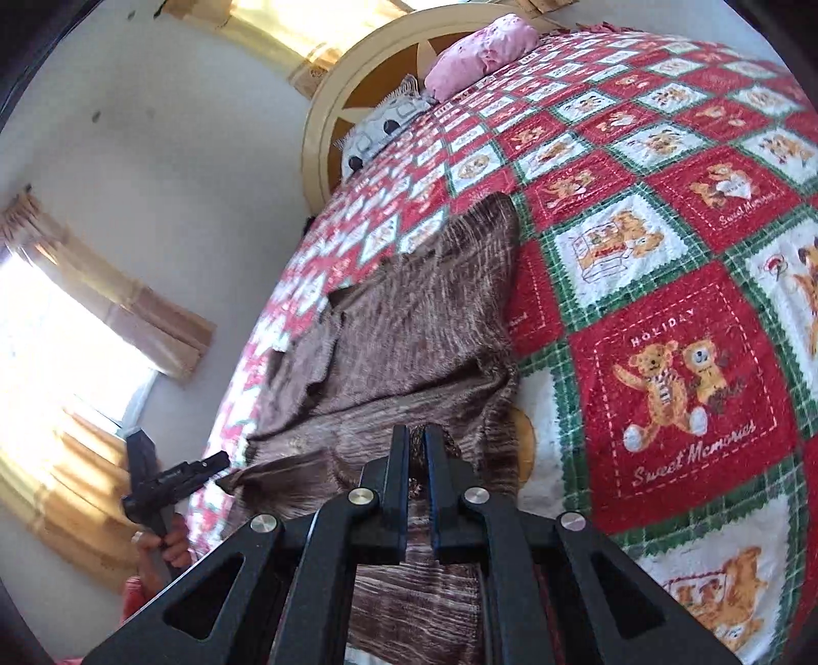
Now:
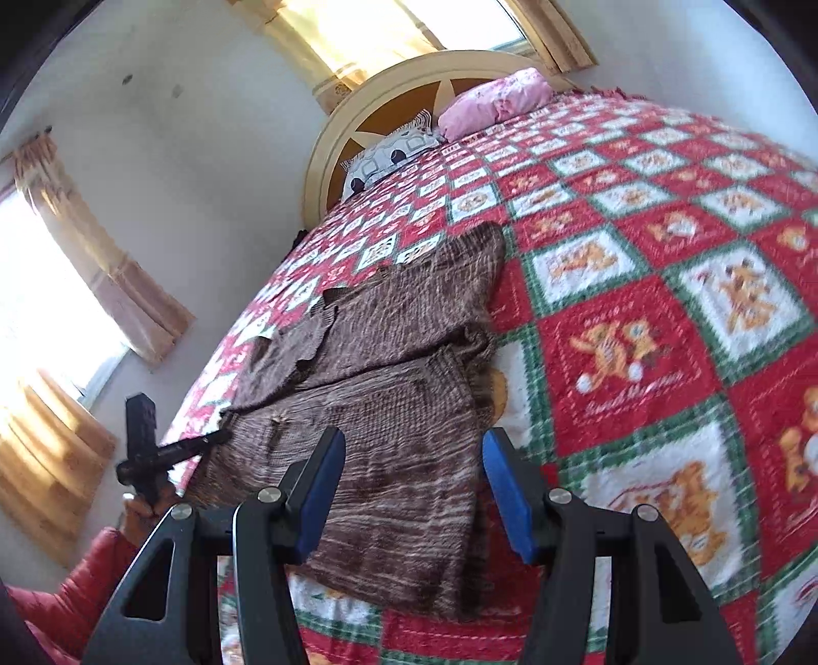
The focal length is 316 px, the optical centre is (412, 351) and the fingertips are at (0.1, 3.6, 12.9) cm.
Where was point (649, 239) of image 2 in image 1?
[697, 205]
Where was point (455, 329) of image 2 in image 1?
[466, 360]
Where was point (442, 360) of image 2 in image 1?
[454, 399]
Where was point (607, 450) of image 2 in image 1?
[655, 532]
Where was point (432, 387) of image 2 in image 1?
[445, 432]
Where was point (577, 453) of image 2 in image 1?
[618, 536]
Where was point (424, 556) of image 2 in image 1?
[438, 639]
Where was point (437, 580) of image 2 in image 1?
[455, 661]
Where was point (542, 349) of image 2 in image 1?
[577, 383]
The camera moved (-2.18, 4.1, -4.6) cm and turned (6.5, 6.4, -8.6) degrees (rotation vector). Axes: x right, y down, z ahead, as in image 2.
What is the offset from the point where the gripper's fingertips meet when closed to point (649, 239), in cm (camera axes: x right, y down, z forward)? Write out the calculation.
In image 1: (697, 205)
Lens distortion: noticeable, but triangulation still works here
Corrected for the turn = (697, 205) rotated by (-6.5, -6.4, 8.6) degrees = (644, 293)
Shift in y = 293 − 239 = 54 px
Pixels from centre = 293 − 351 = -58 px
Depth = (focal length × move down − pixels from centre × move ahead) / shift = (316 × 4.1 − (-58) × (-4.6)) / 54 = (1295.6 − 266.8) / 54 = 1028.8 / 54 = 19.1 cm
Right of the camera ≈ 19.3 cm
Down from the camera ≈ -9.1 cm
From the fingertips = (right, down, depth) − fingertips = (19.3, -9.1, 19.1) − (0.1, 3.6, 12.9) = (19.2, -12.7, 6.2) cm
Would closing now pinch that exact spot? no
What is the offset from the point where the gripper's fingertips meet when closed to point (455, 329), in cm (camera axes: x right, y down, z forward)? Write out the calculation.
In image 1: (466, 360)
Lens distortion: small
Corrected for the turn = (466, 360) rotated by (-6.5, -6.4, 8.6) degrees = (426, 401)
Shift in y = 401 − 329 = 72 px
Pixels from centre = 401 − 351 = 50 px
Depth = (focal length × move down − pixels from centre × move ahead) / shift = (316 × 4.1 − 50 × (-4.6)) / 72 = (1295.6 − (-230)) / 72 = 1525.6 / 72 = 21.2 cm
Right of the camera = (x − centre x) × depth / focal length = (455 − 412) × 21.2 / 316 = 2.9 cm
Down from the camera = (y − centre y) × depth / focal length = (329 − 351) × 21.2 / 316 = -1.5 cm
From the fingertips = (right, down, depth) − fingertips = (2.9, -1.5, 21.2) − (0.1, 3.6, 12.9) = (2.8, -5.1, 8.3) cm
Would closing now pinch that exact spot? no
